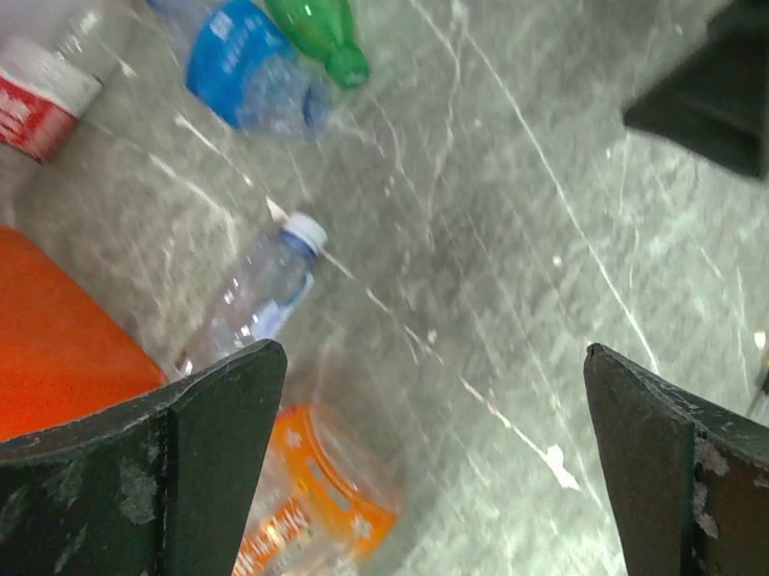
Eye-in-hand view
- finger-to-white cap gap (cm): 26
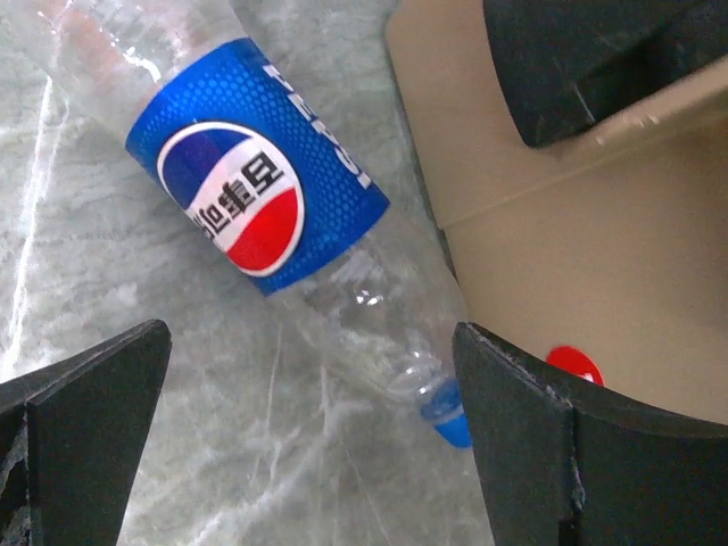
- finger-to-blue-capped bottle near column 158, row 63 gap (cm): 10
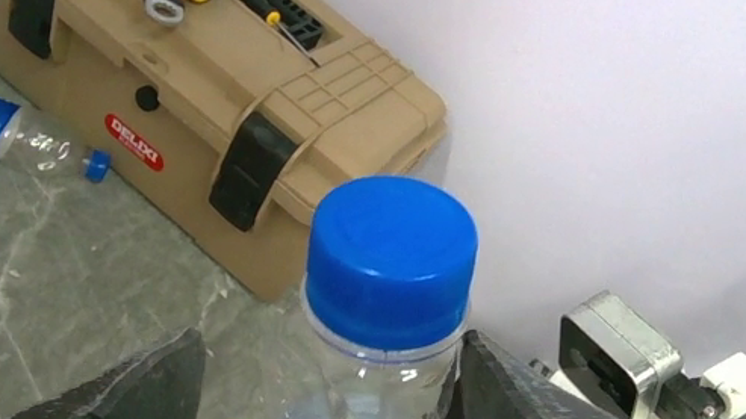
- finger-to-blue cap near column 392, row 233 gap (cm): 4
